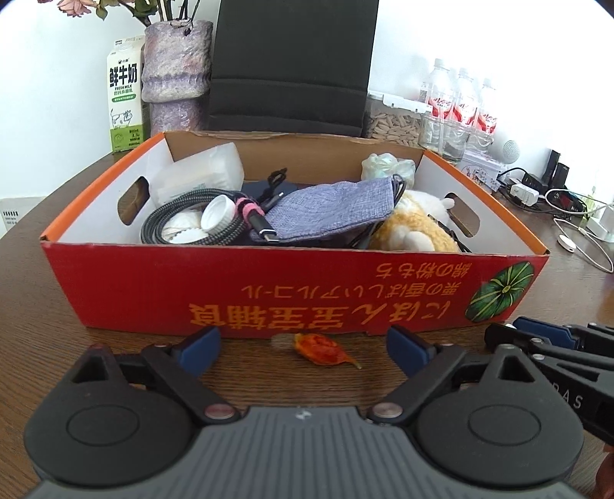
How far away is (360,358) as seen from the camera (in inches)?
6.41

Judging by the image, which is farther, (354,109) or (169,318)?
(354,109)

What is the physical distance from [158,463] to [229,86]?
48.9cm

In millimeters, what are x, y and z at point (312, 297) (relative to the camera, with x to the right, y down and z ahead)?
(4, 20, 143)

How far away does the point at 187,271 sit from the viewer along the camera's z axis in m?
0.124

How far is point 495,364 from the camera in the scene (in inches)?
2.82

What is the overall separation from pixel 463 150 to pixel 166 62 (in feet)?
1.721

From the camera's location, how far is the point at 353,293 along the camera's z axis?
0.144 metres

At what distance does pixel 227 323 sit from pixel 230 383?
33mm

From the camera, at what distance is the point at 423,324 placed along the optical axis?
6.85 inches

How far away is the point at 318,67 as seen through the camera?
0.378 m

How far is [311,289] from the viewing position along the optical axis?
0.455 feet

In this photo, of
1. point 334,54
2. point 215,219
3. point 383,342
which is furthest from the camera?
point 334,54

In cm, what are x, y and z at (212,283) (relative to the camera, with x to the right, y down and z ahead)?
(-4.3, 1.2, 13.0)

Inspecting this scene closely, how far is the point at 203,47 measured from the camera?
1.211ft

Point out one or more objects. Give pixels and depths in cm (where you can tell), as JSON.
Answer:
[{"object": "orange wrapper", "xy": [321, 347], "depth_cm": 15.2}, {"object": "bench", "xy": [30, 291]}]

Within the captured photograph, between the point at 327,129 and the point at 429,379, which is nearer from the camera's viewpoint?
the point at 429,379

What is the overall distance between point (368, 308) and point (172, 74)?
0.462m
